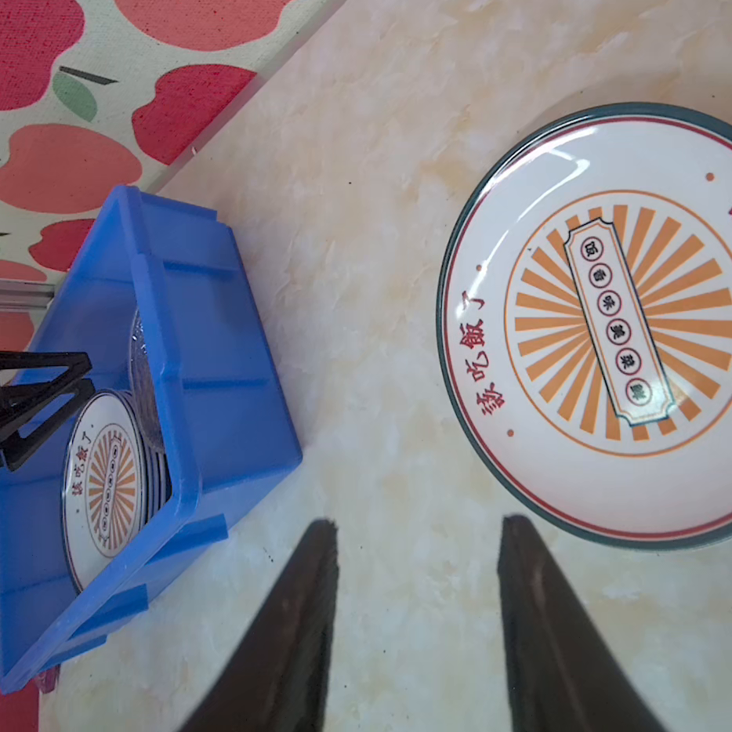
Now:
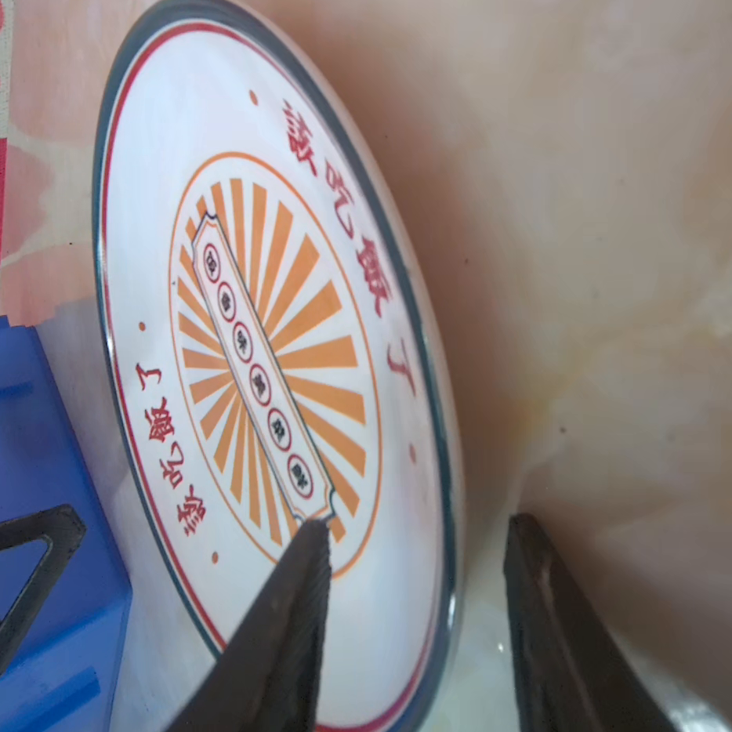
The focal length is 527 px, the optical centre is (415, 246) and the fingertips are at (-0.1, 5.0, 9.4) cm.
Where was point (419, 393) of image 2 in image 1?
out of view
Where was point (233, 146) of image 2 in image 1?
[658, 191]
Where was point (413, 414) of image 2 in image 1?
out of view
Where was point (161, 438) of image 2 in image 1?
[470, 346]
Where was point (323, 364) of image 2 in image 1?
[697, 331]
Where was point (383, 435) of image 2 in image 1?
out of view
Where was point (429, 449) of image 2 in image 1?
out of view
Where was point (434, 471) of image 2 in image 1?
out of view
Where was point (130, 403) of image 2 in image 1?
[450, 315]
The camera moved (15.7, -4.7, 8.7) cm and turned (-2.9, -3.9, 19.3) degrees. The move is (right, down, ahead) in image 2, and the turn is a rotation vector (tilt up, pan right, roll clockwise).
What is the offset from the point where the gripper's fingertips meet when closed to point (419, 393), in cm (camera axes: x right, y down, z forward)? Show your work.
Match in image 1: out of view, so can't triangulate
Depth ≈ 8.9 cm
Right of the camera ≈ 0.1 cm
Down from the camera ≈ 2.3 cm
Offset = (right, down, depth) - fingertips = (0.1, 2.3, 8.9) - (-0.1, 5.0, 9.4) = (0.2, -2.7, -0.5) cm
If I closed now, would that point be between the fingertips? no
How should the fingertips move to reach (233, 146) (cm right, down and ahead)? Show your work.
Match in image 1: (658, 191)
Lens distortion: small
Without the rotation = (658, 191) rotated by (2.9, 3.9, -19.3) degrees = (667, 75)
Shift in x = 667 - 233 = 434 px
Pixels from centre = 667 - 415 = 252 px
Depth = (focal length * move right - pixels from centre * move ahead) / shift = (527 * 15.7 - 252 * 8.7) / 434 = (8273.9 - 2192.4) / 434 = 6081.5 / 434 = 14.0 cm
Right of the camera ≈ -4.9 cm
Down from the camera ≈ -2.5 cm
Offset = (right, down, depth) - fingertips = (-4.9, -2.5, 14.0) - (-0.1, 5.0, 9.4) = (-4.8, -7.5, 4.6) cm
If I closed now, would that point be between the fingertips? no
